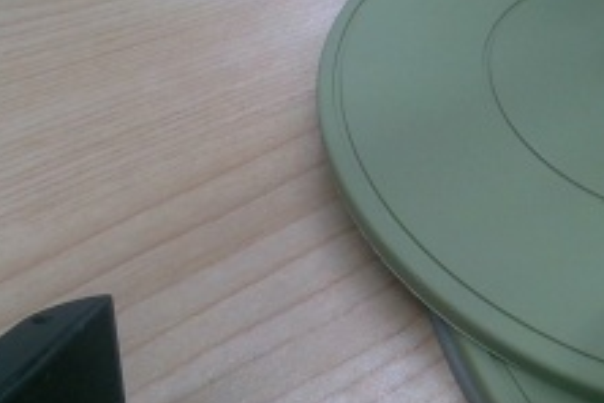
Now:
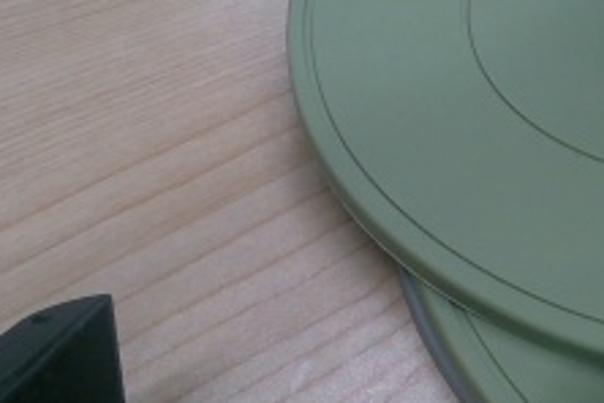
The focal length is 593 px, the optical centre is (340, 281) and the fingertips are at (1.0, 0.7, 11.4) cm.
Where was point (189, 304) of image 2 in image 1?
[225, 339]
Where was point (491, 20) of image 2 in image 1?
[517, 63]
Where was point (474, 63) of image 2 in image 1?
[494, 105]
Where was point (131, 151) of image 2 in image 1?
[165, 185]
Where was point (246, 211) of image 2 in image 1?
[278, 246]
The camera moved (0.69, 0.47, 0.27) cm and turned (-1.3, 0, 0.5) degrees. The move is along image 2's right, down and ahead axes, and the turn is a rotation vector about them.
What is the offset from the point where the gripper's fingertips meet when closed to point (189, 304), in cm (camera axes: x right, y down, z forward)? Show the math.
In image 1: (225, 339)
Lens distortion: small
With the camera's turn undone = (225, 339) rotated by (1.3, 0, -0.5) degrees = (226, 326)
Disparity in x = 226 - 189 = 37 px
Pixels from centre = 226 - 340 = -114 px
Depth = (focal length · move right - pixels from centre · move ahead) / disparity = (593 · 0.69 - (-114) · 0.27) / 37 = (409.17 - (-30.78)) / 37 = 439.95 / 37 = 11.9 cm
Right of the camera = (x - centre x) · depth / focal length = (189 - 340) · 11.9 / 593 = -3.0 cm
Down from the camera = (y - centre y) · depth / focal length = (304 - 281) · 11.9 / 593 = 0.5 cm
Offset = (right, down, depth) - fingertips = (-3.0, 0.5, 11.9) - (1.0, 0.7, 11.4) = (-4.0, -0.2, 0.5) cm
Between the fingers? maybe
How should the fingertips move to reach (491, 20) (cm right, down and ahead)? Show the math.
In image 1: (517, 63)
Lens distortion: small
With the camera's turn undone = (517, 63) rotated by (1.3, 0, -0.5) degrees = (517, 46)
Disparity in x = 517 - 491 = 26 px
Pixels from centre = 517 - 340 = 177 px
Depth = (focal length · move right - pixels from centre · move ahead) / disparity = (593 · 0.69 - 177 · 0.27) / 26 = (409.17 - 47.79) / 26 = 361.38 / 26 = 13.9 cm
Right of the camera = (x - centre x) · depth / focal length = (491 - 340) · 13.9 / 593 = 3.5 cm
Down from the camera = (y - centre y) · depth / focal length = (20 - 281) · 13.9 / 593 = -6.1 cm
Offset = (right, down, depth) - fingertips = (3.5, -6.1, 13.9) - (1.0, 0.7, 11.4) = (2.5, -6.8, 2.5) cm
Between the fingers? no
